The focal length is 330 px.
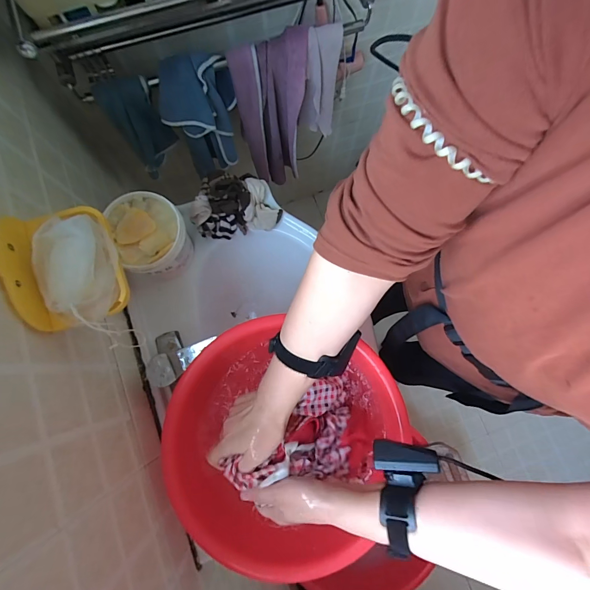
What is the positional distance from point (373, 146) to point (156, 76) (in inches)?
21.49

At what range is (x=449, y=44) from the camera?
0.542ft

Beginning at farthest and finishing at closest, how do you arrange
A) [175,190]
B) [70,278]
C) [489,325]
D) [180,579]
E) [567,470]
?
[567,470], [175,190], [180,579], [70,278], [489,325]

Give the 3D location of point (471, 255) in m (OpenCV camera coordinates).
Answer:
(0.147, -0.033, 0.273)

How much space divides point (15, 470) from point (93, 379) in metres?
0.161

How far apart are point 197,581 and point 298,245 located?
1.851 feet

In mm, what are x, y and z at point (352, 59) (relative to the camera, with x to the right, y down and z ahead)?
(134, -548, 765)

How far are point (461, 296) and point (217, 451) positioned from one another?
350 mm

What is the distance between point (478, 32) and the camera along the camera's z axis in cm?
15.4

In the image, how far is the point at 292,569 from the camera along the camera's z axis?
43.5cm

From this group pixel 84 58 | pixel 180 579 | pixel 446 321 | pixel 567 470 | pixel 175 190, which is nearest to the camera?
pixel 446 321

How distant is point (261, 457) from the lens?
40.4cm

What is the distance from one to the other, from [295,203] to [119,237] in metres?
0.949

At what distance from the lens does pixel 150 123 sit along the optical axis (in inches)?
25.71

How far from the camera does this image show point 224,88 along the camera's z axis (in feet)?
2.121

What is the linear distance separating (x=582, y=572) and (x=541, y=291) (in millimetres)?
210

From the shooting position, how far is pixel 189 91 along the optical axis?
23.77 inches

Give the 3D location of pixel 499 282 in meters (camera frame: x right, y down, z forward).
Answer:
(0.161, -0.010, 0.259)

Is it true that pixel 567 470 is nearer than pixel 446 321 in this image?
No

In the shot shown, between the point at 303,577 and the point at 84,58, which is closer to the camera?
the point at 303,577

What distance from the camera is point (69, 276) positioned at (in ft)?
1.147

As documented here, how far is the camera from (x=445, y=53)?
0.550 ft

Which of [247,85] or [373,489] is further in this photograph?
[247,85]
